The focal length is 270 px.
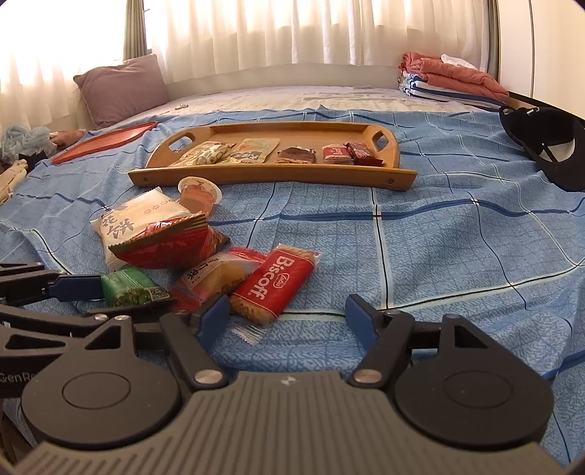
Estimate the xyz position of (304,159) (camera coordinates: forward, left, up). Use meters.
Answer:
(0.339, -0.019, 0.094)

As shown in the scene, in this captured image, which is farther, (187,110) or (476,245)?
(187,110)

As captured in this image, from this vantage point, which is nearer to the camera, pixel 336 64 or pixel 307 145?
pixel 307 145

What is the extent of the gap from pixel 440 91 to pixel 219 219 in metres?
1.279

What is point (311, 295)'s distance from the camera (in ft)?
0.568

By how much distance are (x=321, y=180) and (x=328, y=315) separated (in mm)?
183

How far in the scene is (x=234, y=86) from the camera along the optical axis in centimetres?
156.3

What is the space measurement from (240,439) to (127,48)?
6.686ft

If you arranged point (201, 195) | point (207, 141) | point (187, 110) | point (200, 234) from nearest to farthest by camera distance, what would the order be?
point (200, 234), point (201, 195), point (207, 141), point (187, 110)

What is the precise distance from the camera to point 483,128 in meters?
0.579

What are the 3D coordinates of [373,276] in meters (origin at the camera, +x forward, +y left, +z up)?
(0.183, -0.059, -0.030)

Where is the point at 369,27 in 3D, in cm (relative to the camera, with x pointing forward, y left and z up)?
(119.8, -45.9, 118.4)

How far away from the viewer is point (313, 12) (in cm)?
121.0

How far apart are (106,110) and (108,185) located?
1236 mm

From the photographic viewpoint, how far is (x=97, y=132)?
3.052 feet

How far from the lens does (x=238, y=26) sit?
1.310 meters

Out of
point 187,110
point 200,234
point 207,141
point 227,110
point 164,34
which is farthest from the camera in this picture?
point 164,34

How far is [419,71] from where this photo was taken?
1.038m

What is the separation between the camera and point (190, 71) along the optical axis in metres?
1.514

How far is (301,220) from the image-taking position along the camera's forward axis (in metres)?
0.243

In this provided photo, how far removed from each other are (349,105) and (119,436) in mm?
968

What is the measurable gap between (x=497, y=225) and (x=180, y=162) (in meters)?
0.427

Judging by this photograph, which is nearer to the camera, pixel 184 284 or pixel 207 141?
pixel 184 284
